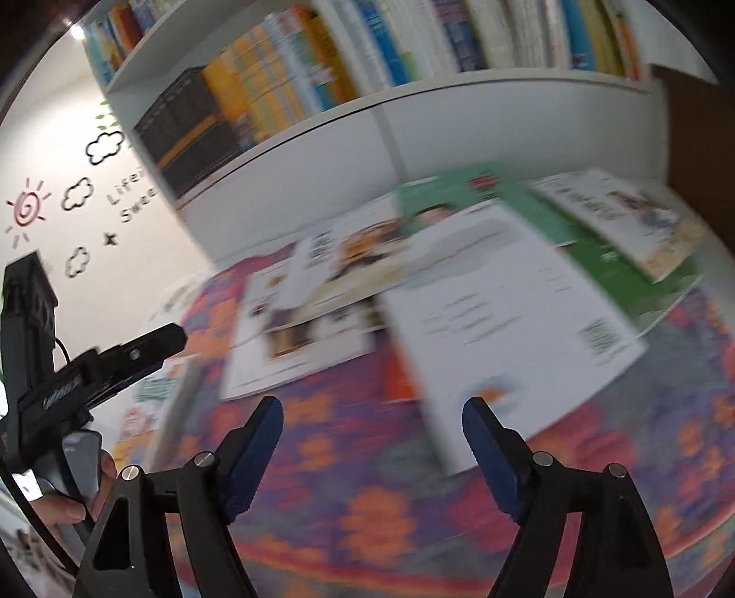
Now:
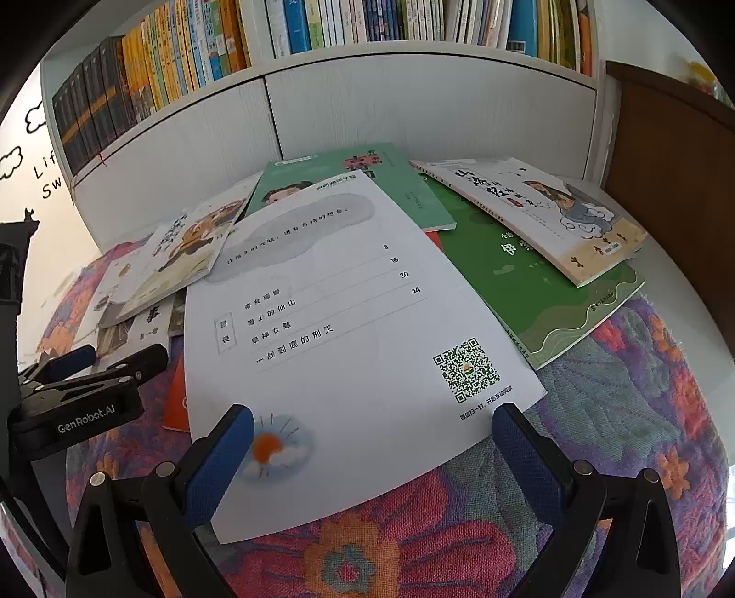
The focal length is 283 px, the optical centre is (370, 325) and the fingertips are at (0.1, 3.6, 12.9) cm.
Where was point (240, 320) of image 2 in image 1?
[447, 316]
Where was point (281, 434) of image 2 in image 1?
[500, 386]
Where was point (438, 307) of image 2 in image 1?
[575, 300]
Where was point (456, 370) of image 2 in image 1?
[594, 338]
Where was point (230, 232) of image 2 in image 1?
[405, 248]
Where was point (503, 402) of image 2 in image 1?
[622, 357]
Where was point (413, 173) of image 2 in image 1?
[525, 193]
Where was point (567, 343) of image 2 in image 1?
[653, 320]
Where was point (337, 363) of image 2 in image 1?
[526, 340]
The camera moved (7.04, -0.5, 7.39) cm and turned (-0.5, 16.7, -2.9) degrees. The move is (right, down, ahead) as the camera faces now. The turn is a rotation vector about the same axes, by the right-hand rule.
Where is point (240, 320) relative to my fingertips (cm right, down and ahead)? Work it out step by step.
Same point in image 1: (447, 316)
Lens distortion: too large to triangulate
Depth by eye ≈ 14.9 cm
Right of the camera ≈ -7.4 cm
Down from the camera ≈ -0.3 cm
Offset = (right, down, depth) − fingertips = (-7.4, -0.3, 14.9) − (0.1, 3.6, 12.9) = (-7.5, -3.9, 2.0) cm
Is that point where the fingertips would close? no
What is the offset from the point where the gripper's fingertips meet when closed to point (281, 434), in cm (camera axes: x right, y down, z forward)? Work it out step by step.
Same point in image 1: (500, 386)
Lens distortion: too large to triangulate
Depth by eye ≈ 11.1 cm
Right of the camera ≈ -3.8 cm
Down from the camera ≈ 4.6 cm
Offset = (right, down, depth) − fingertips = (-3.8, 4.6, 11.1) − (0.1, 3.6, 12.9) = (-3.9, 1.0, -1.8) cm
Is that point where the fingertips would close? maybe
